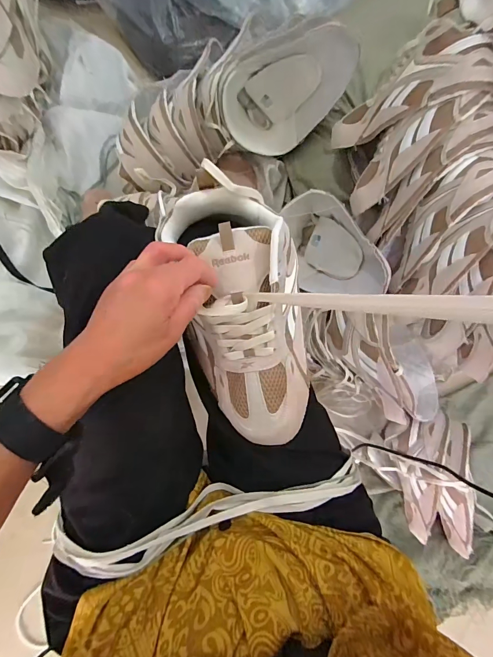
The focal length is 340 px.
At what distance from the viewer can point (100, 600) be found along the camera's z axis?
0.284 metres

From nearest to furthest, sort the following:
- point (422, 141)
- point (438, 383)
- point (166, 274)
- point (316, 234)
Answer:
point (166, 274), point (422, 141), point (316, 234), point (438, 383)

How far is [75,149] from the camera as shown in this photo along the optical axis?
670 mm

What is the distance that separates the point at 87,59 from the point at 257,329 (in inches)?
29.13

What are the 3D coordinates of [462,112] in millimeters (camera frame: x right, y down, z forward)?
(266, -266, 416)

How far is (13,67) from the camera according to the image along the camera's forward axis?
45.9 cm

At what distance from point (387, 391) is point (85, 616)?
47.1 centimetres

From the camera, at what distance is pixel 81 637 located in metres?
0.283

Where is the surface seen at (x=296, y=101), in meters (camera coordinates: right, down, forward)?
(0.090, -0.409, 0.609)

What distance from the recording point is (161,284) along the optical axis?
23.9 cm

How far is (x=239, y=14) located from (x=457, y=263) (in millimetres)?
632

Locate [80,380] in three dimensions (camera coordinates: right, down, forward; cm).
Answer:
(-10.5, 3.3, 21.4)

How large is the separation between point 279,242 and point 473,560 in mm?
748

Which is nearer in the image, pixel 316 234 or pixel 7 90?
pixel 7 90

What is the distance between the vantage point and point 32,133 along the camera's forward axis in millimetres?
649

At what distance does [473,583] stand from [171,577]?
2.196 feet

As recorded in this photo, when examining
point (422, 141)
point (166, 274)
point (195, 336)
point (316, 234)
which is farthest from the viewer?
point (316, 234)

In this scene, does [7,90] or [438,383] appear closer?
[7,90]

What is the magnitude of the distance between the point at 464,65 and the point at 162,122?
0.457 metres

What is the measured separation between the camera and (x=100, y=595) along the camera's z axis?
0.936ft

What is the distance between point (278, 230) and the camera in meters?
0.284

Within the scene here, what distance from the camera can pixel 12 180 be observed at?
2.039 feet

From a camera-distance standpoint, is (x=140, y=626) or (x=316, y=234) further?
(x=316, y=234)
